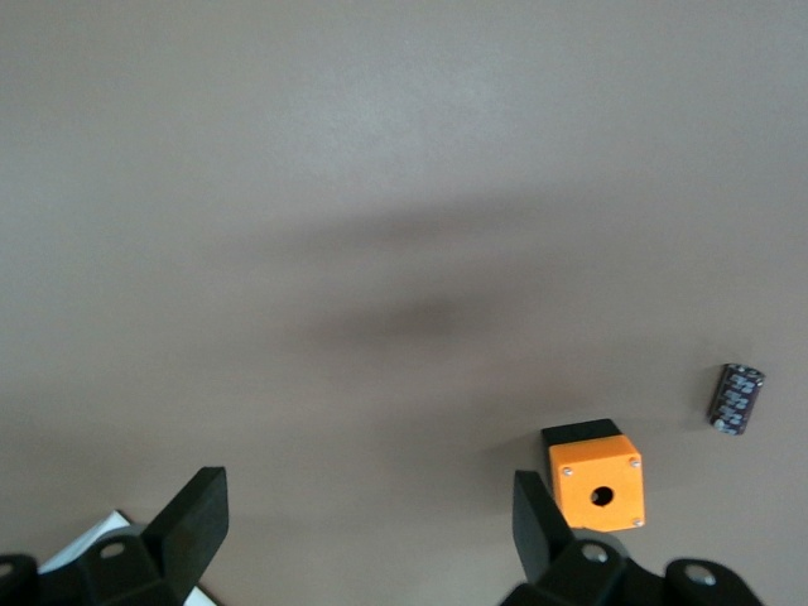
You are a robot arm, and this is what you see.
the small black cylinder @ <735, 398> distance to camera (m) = 0.45
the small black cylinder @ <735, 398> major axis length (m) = 0.07
